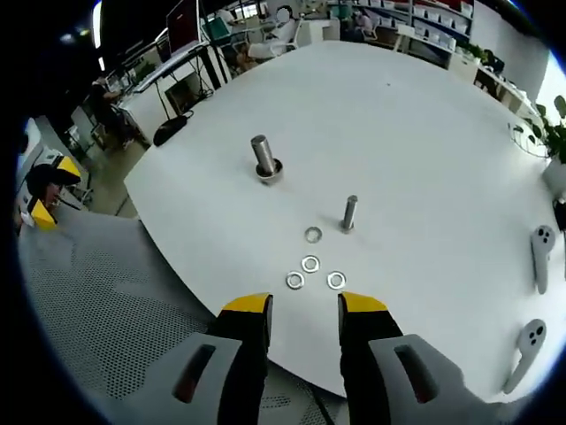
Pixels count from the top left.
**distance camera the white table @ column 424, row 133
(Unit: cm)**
26.7 cm

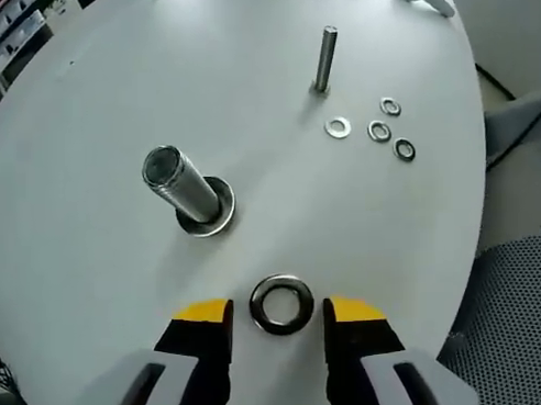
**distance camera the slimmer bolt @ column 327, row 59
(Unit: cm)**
13.5 cm

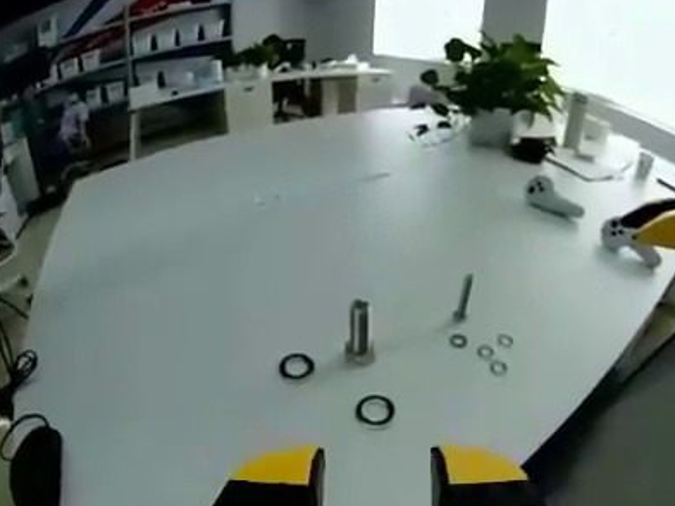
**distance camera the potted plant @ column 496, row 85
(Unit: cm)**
89.2 cm

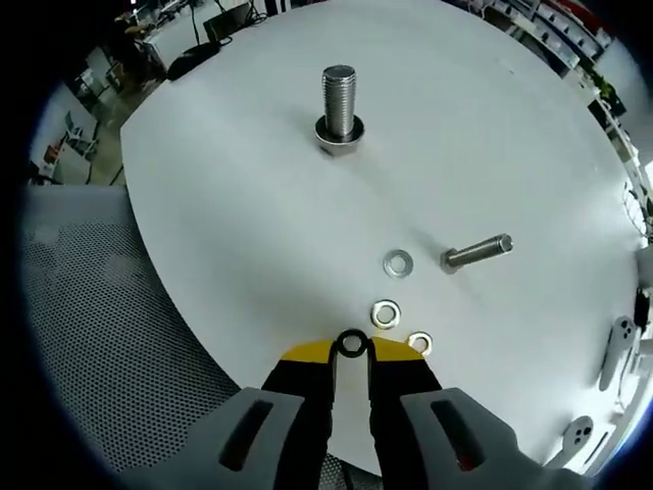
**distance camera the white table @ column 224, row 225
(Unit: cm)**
14.2 cm

